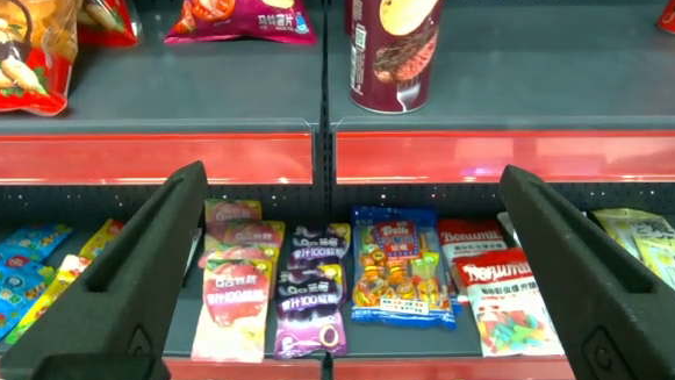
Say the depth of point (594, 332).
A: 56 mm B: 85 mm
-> B
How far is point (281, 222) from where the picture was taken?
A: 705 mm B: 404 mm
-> A
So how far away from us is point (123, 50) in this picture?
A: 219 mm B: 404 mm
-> B
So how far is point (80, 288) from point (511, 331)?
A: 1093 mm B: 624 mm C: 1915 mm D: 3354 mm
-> B
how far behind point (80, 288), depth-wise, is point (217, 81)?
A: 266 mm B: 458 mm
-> A
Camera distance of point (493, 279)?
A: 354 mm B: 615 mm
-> B
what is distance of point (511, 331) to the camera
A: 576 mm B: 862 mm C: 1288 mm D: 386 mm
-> A
